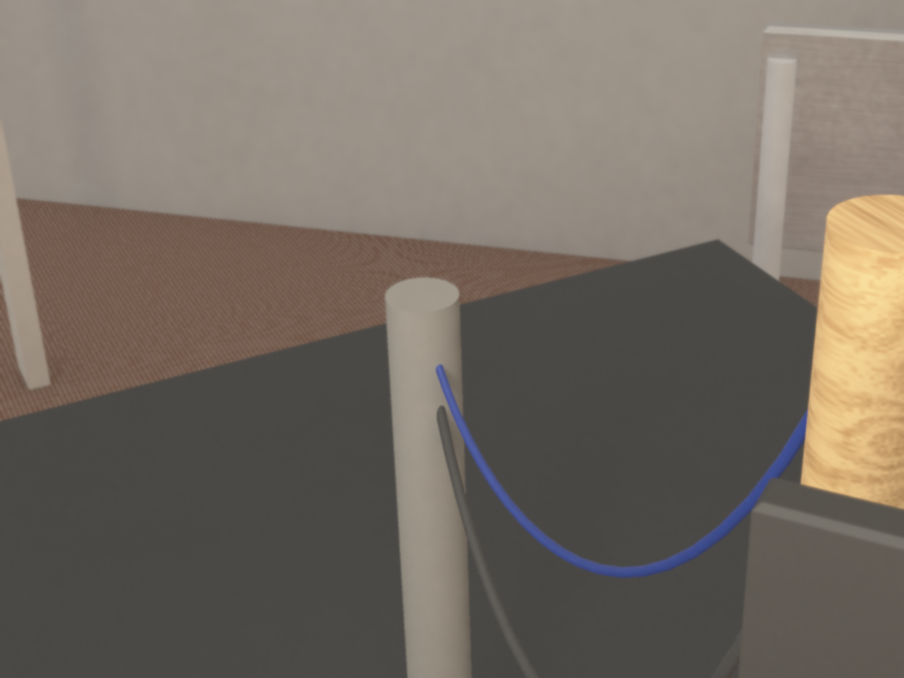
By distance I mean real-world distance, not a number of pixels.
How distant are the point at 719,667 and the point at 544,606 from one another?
444mm

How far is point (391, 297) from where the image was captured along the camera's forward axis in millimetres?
570

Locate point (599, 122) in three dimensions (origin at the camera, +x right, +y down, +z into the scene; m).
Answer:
(0.266, -0.391, 2.819)

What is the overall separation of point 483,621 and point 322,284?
207.5cm

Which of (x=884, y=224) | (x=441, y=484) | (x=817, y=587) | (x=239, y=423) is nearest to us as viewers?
(x=817, y=587)

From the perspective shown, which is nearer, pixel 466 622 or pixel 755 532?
pixel 755 532

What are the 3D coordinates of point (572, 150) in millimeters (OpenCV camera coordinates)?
(221, -345, 2861)

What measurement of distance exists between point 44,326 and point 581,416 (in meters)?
1.94

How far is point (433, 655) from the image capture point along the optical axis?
0.64 meters

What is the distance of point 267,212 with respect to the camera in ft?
10.22

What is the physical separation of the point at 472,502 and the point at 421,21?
199.3 centimetres

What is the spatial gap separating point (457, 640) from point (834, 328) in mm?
356

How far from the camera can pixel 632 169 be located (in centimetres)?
284.5

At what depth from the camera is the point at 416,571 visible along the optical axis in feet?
2.03

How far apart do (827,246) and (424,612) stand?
35.4 centimetres

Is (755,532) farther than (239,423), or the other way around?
(239,423)

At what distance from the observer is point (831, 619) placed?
20.3 centimetres

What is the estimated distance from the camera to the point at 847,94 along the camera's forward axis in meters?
1.50

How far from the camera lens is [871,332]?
1.010 ft

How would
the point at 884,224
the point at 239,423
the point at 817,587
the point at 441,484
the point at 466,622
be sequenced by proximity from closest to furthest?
the point at 817,587 < the point at 884,224 < the point at 441,484 < the point at 466,622 < the point at 239,423

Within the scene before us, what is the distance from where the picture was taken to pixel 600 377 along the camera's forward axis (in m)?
1.07

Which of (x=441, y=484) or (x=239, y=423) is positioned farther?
(x=239, y=423)

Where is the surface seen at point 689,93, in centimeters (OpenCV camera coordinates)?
(41.7, -43.1, 274.4)
